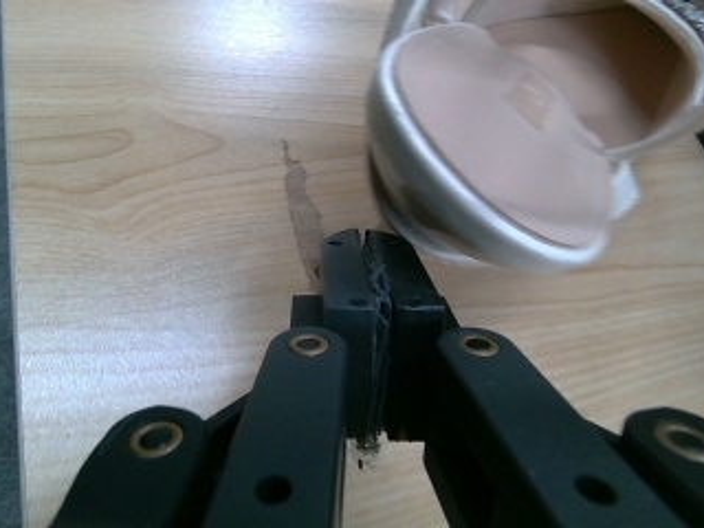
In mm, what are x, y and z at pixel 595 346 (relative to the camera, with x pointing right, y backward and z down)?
(79, -162, 27)

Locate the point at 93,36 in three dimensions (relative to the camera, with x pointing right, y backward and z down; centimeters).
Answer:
(-7.7, -13.5, -6.8)

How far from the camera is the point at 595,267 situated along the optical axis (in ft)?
0.58

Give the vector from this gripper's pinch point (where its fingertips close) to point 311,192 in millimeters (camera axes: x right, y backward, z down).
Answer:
(-13, -31, -23)

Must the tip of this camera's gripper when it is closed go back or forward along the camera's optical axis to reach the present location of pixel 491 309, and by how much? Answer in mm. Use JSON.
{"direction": "forward", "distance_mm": 40}

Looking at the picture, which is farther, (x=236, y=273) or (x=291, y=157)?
(x=291, y=157)

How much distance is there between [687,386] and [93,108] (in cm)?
20.9

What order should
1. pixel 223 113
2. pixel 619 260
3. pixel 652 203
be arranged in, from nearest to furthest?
pixel 223 113, pixel 619 260, pixel 652 203

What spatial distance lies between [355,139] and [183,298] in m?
0.08

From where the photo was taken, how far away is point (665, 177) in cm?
22.0

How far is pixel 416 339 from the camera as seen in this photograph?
0.265 feet

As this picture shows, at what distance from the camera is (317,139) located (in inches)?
5.98

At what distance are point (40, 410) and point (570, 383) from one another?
0.472 ft

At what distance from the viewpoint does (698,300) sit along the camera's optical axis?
0.19 metres

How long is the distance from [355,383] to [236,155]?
0.08 metres

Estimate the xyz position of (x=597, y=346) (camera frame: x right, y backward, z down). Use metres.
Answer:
(0.080, -0.163, 0.027)

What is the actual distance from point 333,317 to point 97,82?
105 mm

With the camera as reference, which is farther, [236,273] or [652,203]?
[652,203]

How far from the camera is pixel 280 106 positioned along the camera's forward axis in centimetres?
15.2

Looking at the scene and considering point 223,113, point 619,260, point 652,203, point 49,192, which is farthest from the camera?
point 652,203

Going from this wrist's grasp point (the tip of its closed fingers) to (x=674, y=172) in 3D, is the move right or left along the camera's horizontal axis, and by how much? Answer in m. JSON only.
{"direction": "right", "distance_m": 0.142}

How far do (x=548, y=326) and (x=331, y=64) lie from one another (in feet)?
0.38

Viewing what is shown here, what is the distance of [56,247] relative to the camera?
108mm

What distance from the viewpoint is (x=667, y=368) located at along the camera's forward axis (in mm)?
171

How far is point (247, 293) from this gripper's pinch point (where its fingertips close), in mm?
30

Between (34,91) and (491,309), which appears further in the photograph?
(491,309)

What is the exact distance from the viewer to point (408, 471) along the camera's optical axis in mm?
120
